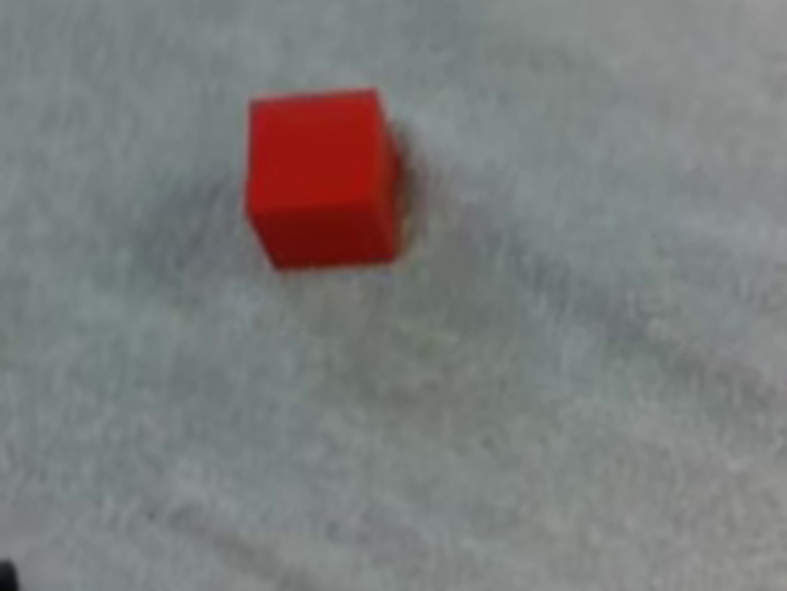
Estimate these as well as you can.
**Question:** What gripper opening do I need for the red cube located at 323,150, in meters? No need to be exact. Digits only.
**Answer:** 0.05

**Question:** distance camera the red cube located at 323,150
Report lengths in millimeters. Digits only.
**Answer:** 460

